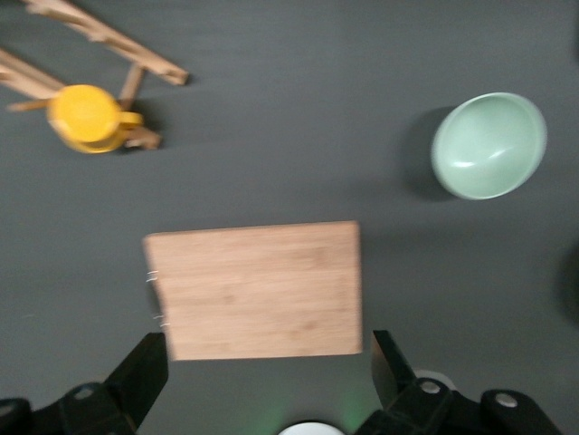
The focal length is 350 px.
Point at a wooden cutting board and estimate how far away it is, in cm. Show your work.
Position in the image: (258, 292)
Endpoints: (159, 297), (360, 287)
Span in the image = √((360 − 159)² + (297 − 287)²) = 201 px
Actual span ≈ 33.6 cm
Distance = focal length × actual span ÷ span in the image = 350 × 33.6 ÷ 201 = 58.5 cm
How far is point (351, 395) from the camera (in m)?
0.648
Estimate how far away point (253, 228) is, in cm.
54.4
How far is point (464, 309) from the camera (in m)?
0.581
